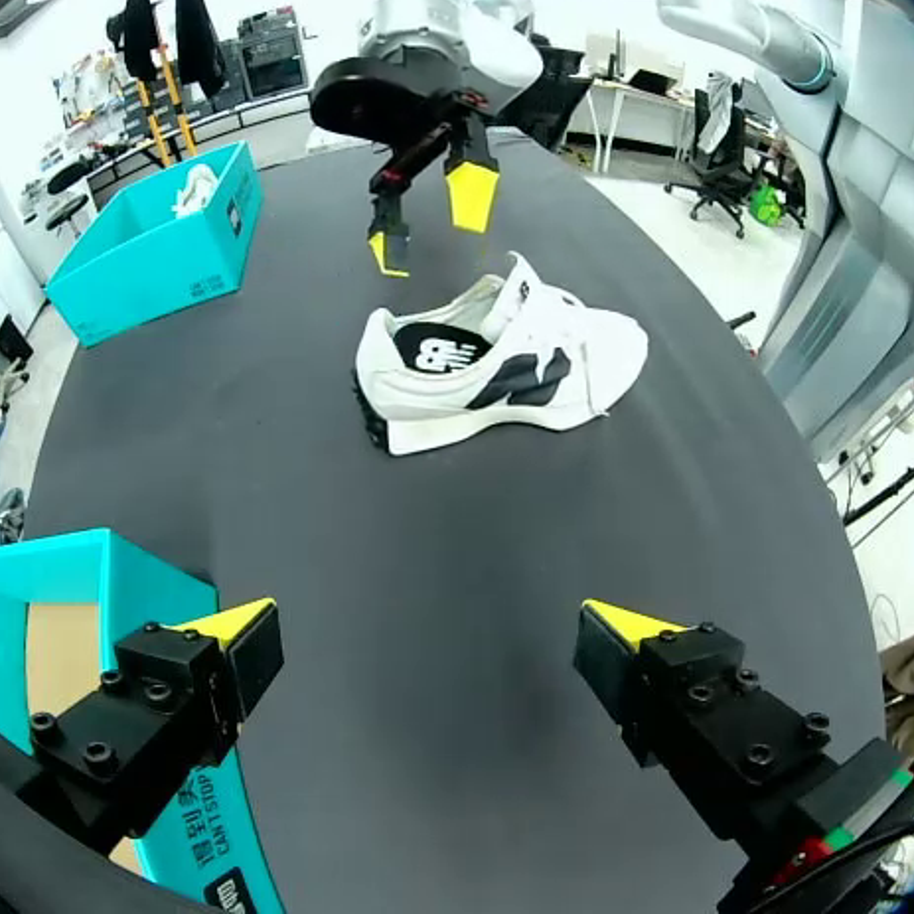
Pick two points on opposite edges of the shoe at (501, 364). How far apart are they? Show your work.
Actual size ≈ 12.8 cm
Edges: (487, 275), (510, 422)
Size in the image = √((510 - 487)² + (422 - 275)²) = 149 px
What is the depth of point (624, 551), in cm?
31.3
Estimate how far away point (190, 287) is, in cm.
48.2
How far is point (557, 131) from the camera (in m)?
1.753
